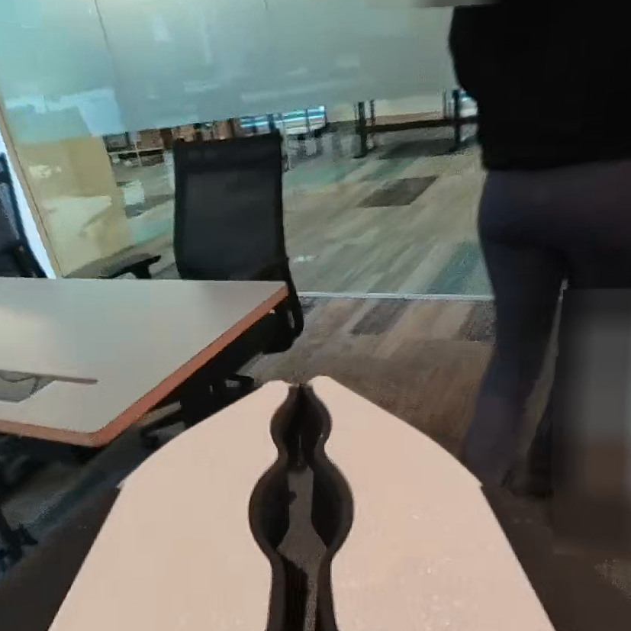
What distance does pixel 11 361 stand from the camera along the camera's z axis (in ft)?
4.818

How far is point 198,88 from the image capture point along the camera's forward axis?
3363 mm

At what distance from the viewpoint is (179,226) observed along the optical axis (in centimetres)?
228.9

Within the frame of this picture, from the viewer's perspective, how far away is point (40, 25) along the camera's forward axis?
3610 millimetres

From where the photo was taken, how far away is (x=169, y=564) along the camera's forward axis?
0.077 m

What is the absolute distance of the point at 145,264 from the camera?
84.46 inches

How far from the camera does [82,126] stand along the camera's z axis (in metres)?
3.777

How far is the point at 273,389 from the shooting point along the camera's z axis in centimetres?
12.1

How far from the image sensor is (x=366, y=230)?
4625 millimetres
